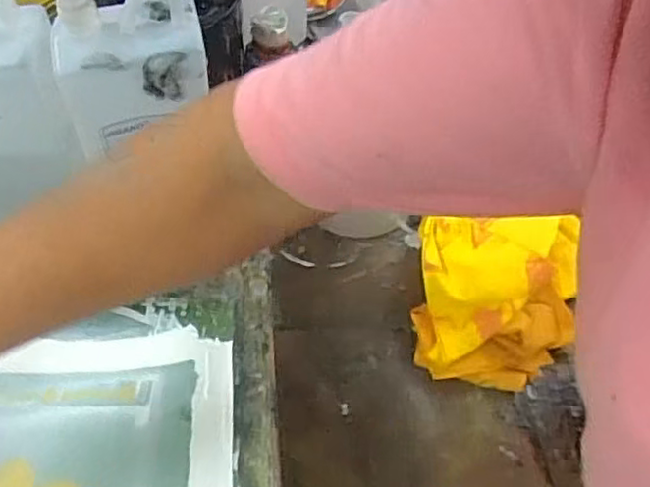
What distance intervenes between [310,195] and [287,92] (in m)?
0.050

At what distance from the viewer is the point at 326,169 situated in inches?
11.26

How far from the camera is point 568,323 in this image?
1.651 ft

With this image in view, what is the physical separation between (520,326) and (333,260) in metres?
0.142

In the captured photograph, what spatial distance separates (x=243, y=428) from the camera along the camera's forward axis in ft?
1.303

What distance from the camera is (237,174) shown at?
0.309 meters

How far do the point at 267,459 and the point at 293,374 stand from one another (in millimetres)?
90

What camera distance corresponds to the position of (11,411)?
1.403 ft

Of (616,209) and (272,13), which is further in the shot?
(272,13)

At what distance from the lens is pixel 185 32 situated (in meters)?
0.379

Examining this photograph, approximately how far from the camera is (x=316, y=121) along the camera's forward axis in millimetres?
280

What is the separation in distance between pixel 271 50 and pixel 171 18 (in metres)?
0.139

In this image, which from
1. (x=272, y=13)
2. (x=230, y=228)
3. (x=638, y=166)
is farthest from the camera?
(x=272, y=13)

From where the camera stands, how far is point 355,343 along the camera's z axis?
0.486 m

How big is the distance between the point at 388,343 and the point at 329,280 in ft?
0.215

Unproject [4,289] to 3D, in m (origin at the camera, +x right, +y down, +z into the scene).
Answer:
(-0.160, 0.023, 0.306)

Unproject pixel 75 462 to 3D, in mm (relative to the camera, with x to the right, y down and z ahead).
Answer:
(-162, 138, 415)

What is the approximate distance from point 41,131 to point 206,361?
19.8 centimetres

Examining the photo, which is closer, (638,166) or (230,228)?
(638,166)

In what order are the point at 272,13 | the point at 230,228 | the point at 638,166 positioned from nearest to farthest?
the point at 638,166
the point at 230,228
the point at 272,13

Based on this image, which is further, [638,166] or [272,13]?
[272,13]

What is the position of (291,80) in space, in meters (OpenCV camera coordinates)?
(-0.017, -0.075, 0.288)

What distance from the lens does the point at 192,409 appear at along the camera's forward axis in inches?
17.38
